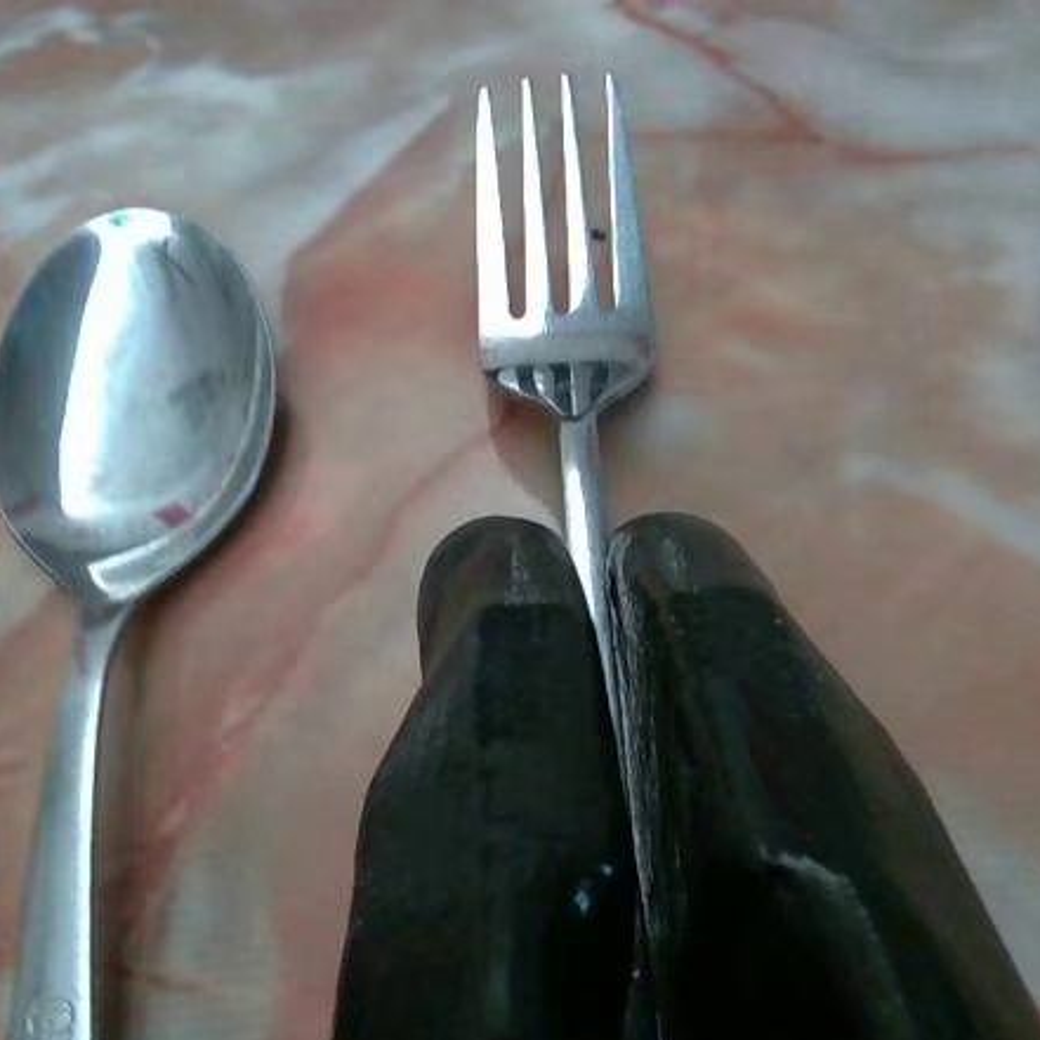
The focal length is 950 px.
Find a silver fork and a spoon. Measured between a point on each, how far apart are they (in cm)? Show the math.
Silver fork: at (576, 359), depth ~ 12.7 cm
Spoon: at (130, 413), depth ~ 12.5 cm
Gap across the image ~ 6.0 cm
Depth gap = 12.7 - 12.5 = 0.2 cm
Total distance = sqrt(gap across the image**2 + depth gap**2) = sqrt(6.0**2 + 0.2**2) = 6.0 cm
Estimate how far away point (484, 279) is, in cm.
13.8
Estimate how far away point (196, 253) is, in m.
0.13
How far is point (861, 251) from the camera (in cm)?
14.7
